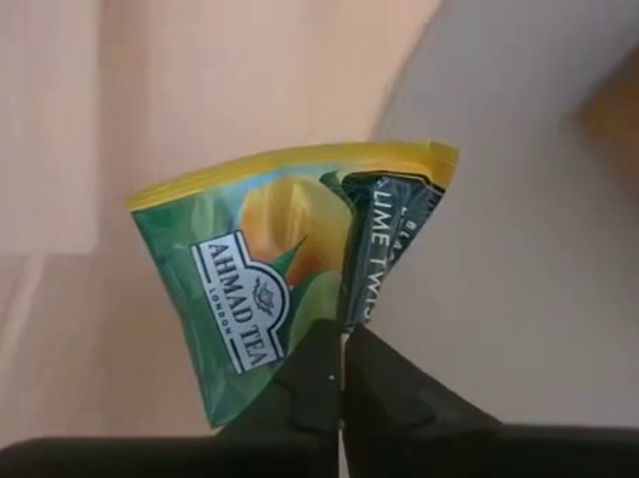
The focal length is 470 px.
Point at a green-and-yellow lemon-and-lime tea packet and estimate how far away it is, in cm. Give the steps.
Pixel: (277, 230)
Endpoints: (176, 310), (429, 215)
Span in pixels = sqrt((429 - 176)^2 + (310 - 215)^2) = 270 px
Actual span ≈ 6.5 cm
Distance = focal length * actual span / span in pixels = 470 * 6.5 / 270 = 11.3 cm
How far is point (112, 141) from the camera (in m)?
0.127
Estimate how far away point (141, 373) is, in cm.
12.4
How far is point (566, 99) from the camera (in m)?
0.147
